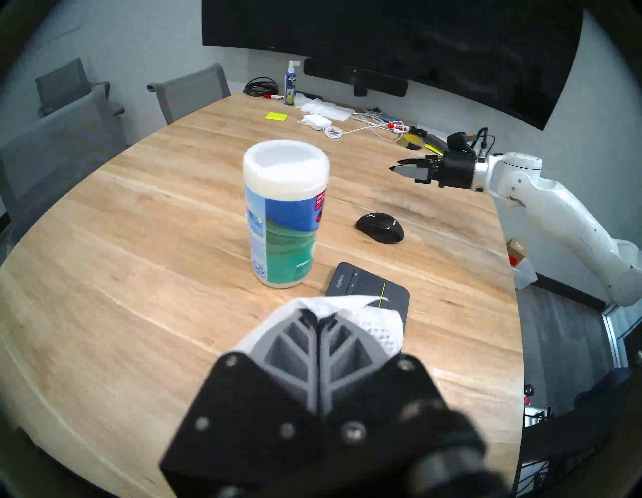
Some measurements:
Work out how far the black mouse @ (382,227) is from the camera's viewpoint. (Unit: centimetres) It's about 50.7 cm away.
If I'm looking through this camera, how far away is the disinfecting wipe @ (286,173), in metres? I'd estimate 0.268 m.
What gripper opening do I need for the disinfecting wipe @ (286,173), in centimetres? It's about 9.7 cm across.
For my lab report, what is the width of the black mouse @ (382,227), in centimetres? The black mouse @ (382,227): about 6.4 cm.
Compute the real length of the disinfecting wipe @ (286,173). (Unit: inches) My estimate is 8.8 in.
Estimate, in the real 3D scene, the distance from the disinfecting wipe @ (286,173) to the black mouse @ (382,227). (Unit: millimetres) Straight line: 296 mm.
